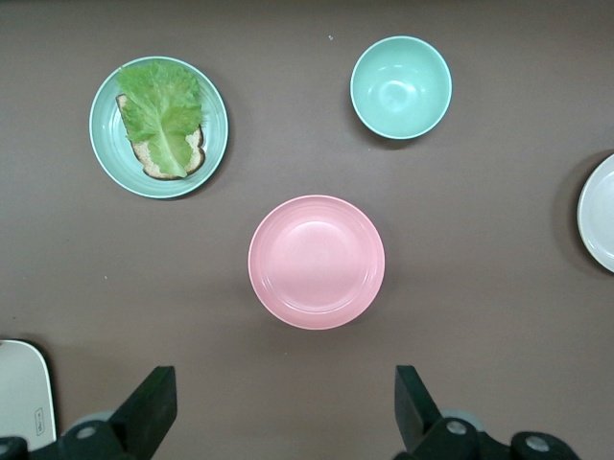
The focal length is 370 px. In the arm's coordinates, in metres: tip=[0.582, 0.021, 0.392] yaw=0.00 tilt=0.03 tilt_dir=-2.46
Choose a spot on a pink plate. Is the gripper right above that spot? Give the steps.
Pink plate: at (317, 249)
Going straight down, the gripper lands at: (309, 247)
Gap right in the picture ~ 0.012 m
Gap up in the picture ~ -0.003 m
Picture right, in the arm's axes = (cos(yaw), sin(yaw)) = (cos(0.00), sin(0.00)) = (1.000, 0.000)
Picture up, in the arm's axes = (-sin(yaw), cos(yaw)) = (0.000, 1.000)
Move = gap right * picture right + gap up * picture up = 0.012 * (1.000, 0.000) + (-0.003) * (0.000, 1.000) = (0.012, -0.003) m
Target = tip + move = (0.582, 0.021) + (0.012, -0.003) = (0.594, 0.018) m
Length of the move = sqrt(0.012**2 + (-0.003)**2) = 0.012 m
Lined up (within 0.02 m)? 0.012 < 0.02, so yes
